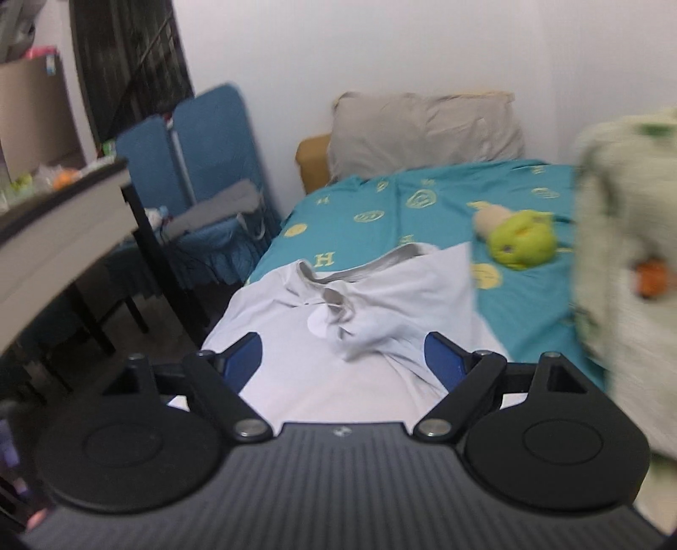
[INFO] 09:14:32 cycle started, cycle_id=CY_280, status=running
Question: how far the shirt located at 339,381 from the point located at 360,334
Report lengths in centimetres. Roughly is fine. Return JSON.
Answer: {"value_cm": 6}

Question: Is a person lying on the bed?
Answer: No, nobody is lying on the bed.

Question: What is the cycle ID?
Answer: CY_280

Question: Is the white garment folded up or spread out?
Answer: It is mostly spread out, with some of the fabric bunched and creased.

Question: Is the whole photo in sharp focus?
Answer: The photo is rather soft, and the pale fabric on the right is noticeably blurred.

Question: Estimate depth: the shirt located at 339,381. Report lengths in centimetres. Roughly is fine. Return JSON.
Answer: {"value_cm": 37}

